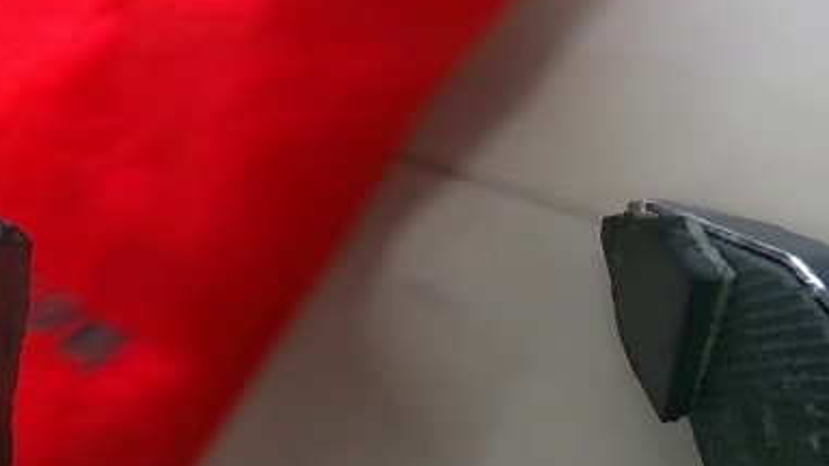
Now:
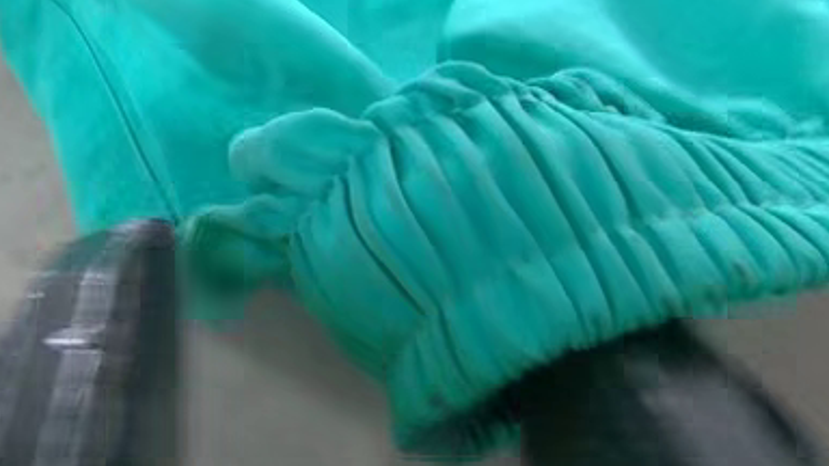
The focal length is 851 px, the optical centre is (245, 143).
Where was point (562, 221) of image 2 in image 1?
moved
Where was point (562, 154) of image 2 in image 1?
moved
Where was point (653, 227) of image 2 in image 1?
moved
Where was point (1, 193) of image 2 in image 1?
out of view
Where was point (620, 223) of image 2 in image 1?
moved
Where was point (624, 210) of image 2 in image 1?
moved
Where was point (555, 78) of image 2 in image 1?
out of view
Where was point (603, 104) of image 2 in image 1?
out of view
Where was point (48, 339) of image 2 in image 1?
on the gripper
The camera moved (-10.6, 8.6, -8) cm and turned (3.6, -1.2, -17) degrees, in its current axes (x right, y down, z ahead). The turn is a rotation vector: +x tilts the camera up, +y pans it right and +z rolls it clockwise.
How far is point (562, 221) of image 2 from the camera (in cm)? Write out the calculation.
Same point in image 1: it moved, so can't triangulate
Depth ≈ 6.8 cm
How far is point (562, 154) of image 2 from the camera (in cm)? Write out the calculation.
Same point in image 1: it moved, so can't triangulate
Depth ≈ 7.2 cm
